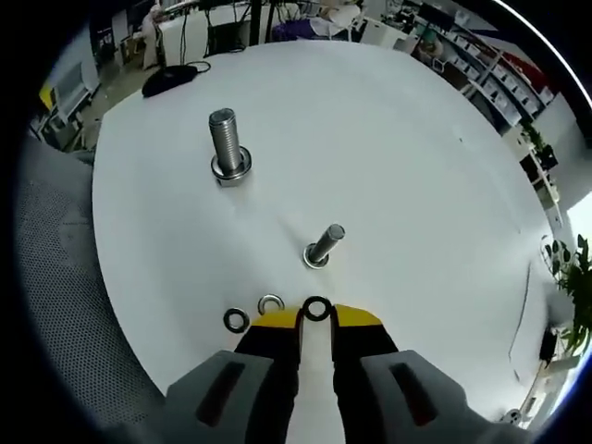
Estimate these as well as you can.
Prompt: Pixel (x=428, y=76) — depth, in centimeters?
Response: Around 49.0 centimeters.

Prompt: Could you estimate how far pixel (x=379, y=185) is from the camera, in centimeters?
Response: 19.2 centimeters or so.

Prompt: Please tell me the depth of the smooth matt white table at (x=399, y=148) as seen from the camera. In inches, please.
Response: The camera is 8.9 inches from the smooth matt white table at (x=399, y=148).

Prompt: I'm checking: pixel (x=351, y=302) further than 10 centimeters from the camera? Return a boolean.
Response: True

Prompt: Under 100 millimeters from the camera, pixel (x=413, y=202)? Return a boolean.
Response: False

